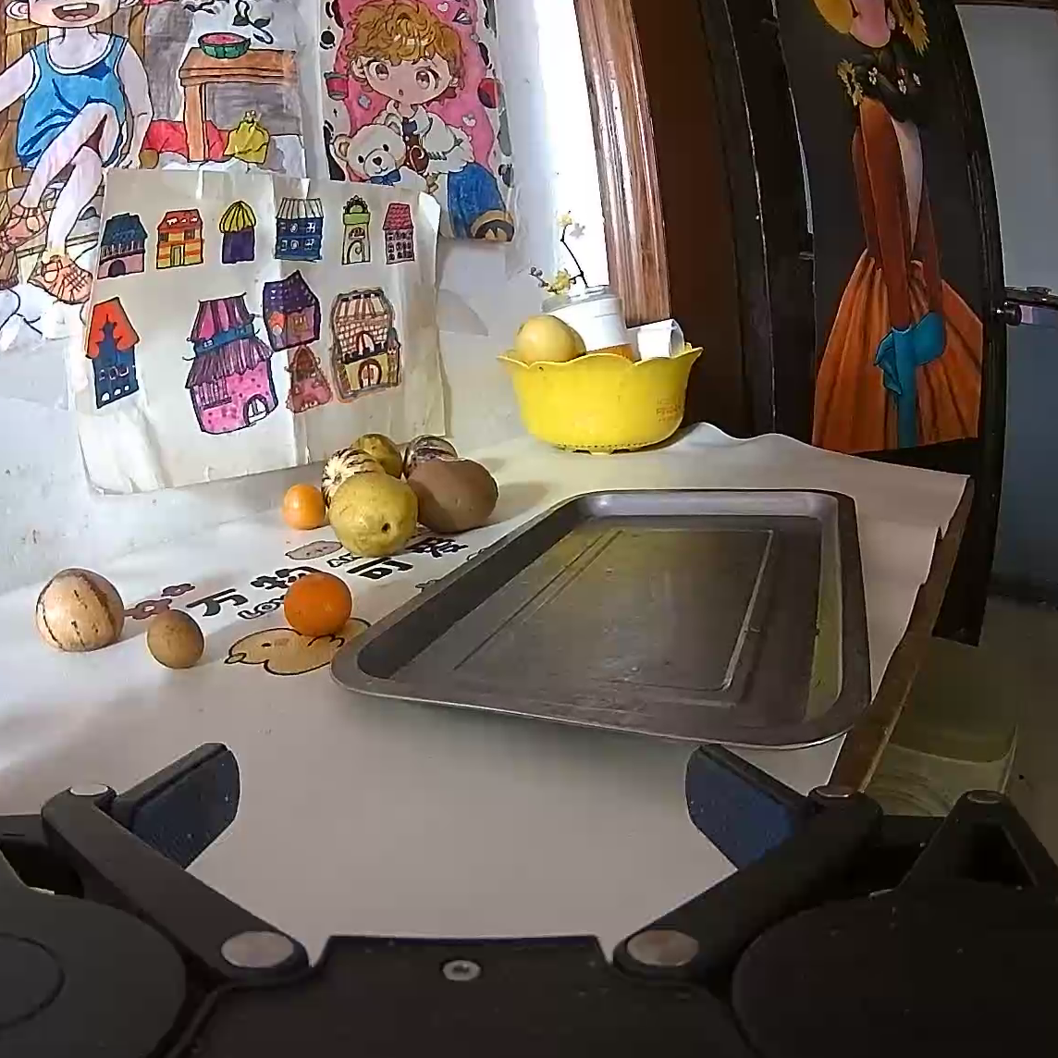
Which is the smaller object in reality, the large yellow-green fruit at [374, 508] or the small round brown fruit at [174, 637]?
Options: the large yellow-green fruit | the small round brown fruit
the small round brown fruit
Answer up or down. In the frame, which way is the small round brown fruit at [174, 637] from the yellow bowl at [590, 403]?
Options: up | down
down
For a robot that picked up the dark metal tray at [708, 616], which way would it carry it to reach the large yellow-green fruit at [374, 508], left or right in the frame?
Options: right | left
left
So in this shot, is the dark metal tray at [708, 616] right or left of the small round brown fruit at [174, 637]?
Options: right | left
right
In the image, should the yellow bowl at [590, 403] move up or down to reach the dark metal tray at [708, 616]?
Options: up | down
down
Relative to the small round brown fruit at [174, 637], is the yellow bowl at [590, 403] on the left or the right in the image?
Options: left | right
right
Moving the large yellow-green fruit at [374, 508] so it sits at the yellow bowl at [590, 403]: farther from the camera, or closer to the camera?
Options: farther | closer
farther
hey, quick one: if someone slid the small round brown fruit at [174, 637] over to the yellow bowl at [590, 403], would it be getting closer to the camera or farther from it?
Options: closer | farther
farther
